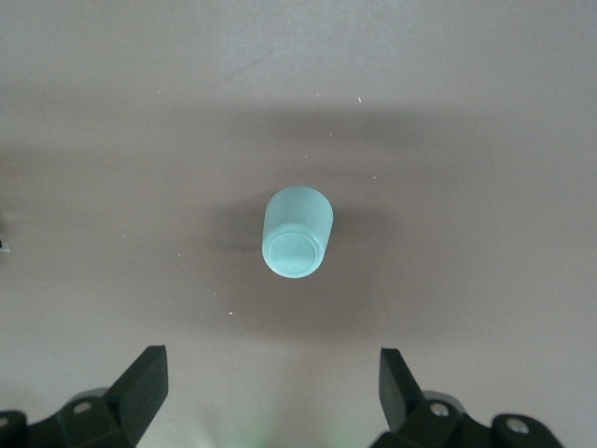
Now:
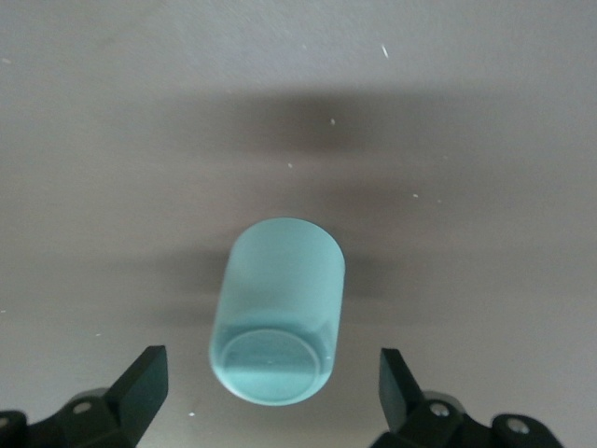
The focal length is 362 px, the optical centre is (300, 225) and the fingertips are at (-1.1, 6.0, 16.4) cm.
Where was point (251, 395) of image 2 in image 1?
[281, 270]
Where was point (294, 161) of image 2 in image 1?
[307, 154]
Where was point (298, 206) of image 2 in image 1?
[309, 180]
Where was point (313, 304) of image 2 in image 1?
[317, 228]
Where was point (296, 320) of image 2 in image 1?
[307, 230]
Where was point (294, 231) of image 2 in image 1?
[305, 193]
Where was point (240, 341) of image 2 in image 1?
[278, 238]
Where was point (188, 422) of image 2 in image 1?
[228, 319]
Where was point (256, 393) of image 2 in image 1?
[283, 269]
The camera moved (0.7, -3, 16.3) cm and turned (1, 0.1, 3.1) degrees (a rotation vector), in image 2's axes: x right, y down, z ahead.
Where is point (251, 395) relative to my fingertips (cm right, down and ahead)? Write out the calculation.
Same point in image 1: (281, 270)
Lens distortion: small
With the camera's turn undone = (281, 270) rotated by (-1, -0.1, -3.1) degrees = (283, 277)
Parallax in y = 277 - 395 = -118 px
Pixels from centre = 277 - 225 = 52 px
Depth = (focal length * move down - pixels from centre * move ahead) / parallax = (362 * (-3) - 52 * 16.3) / (-118) = (-1086 - 847.6) / (-118) = -1933.6 / (-118) = 16.4 cm
Right of the camera = (x - centre x) * depth / focal length = (251 - 300) * 16.4 / 362 = -2.2 cm
Down from the camera = (y - centre y) * depth / focal length = (395 - 225) * 16.4 / 362 = 7.7 cm
Offset = (right, down, depth) - fingertips = (-2.2, 7.7, 16.4) - (-1.1, 6.0, 16.4) = (-1.1, 1.7, 0.0) cm
Between the fingers? maybe
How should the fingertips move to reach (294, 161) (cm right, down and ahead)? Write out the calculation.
Same point in image 1: (307, 154)
Lens distortion: small, but the parallax is too slight for a reliable depth
Depth ≈ 20.4 cm
Right of the camera = (x - centre x) * depth / focal length = (294 - 300) * 20.4 / 362 = -0.3 cm
Down from the camera = (y - centre y) * depth / focal length = (161 - 225) * 20.4 / 362 = -3.6 cm
Offset = (right, down, depth) - fingertips = (-0.3, -3.6, 20.4) - (-1.1, 6.0, 16.4) = (0.8, -9.6, 4.0) cm
Between the fingers? no
